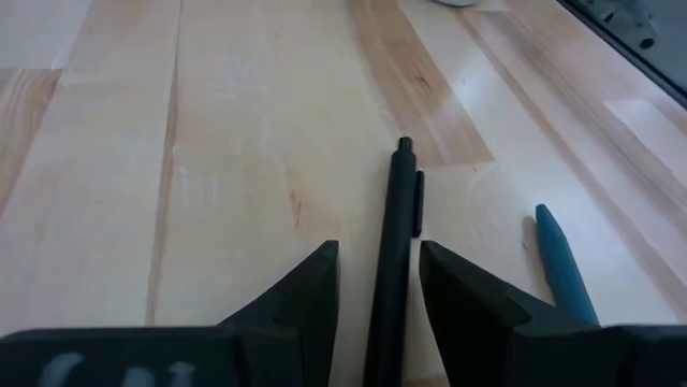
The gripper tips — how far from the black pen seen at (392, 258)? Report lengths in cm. That's about 0.4cm.
